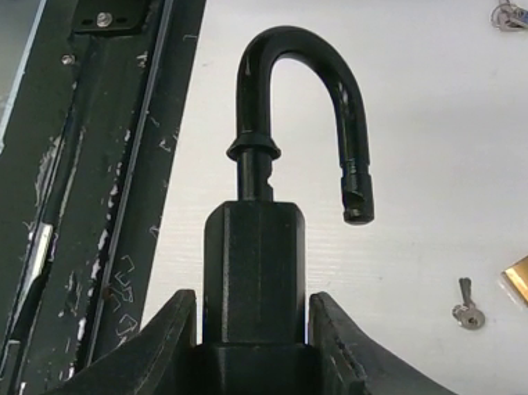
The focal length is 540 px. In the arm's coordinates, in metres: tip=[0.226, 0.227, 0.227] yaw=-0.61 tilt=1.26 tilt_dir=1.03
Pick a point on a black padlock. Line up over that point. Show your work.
Black padlock: at (254, 275)
Where the gripper would land: (254, 306)
Error right in the image ≈ 0.007 m
Error up in the image ≈ -0.003 m
Image right, in the arm's axes = (cos(yaw), sin(yaw)) = (cos(-0.61), sin(-0.61)) = (0.820, -0.573)
Image up, in the arm's axes = (-sin(yaw), cos(yaw)) = (0.573, 0.820)
Move = error right × image right + error up × image up = 0.007 × (0.820, -0.573) + (-0.003) × (0.573, 0.820) = (0.004, -0.006) m
New position = tip + move = (0.226, 0.227) + (0.004, -0.006) = (0.230, 0.221) m
Length of the move = √(0.004² + (-0.006)²) = 0.007 m
Lined up before the move (within 0.02 m)? 0.007 < 0.02, so yes
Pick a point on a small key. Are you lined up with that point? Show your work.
Small key: at (469, 304)
Where the gripper would land: (254, 306)
Error right in the image ≈ 0.094 m
Error up in the image ≈ 0.051 m
Image right, in the arm's axes = (cos(yaw), sin(yaw)) = (cos(-0.61), sin(-0.61)) = (0.820, -0.573)
Image up, in the arm's axes = (-sin(yaw), cos(yaw)) = (0.573, 0.820)
Move = error right × image right + error up × image up = 0.094 × (0.820, -0.573) + 0.051 × (0.573, 0.820) = (0.106, -0.012) m
New position = tip + move = (0.226, 0.227) + (0.106, -0.012) = (0.332, 0.215) m
Length of the move = √(0.106² + (-0.012)²) = 0.107 m
Lined up (within 0.02 m)? 0.107 ≥ 0.02, so no
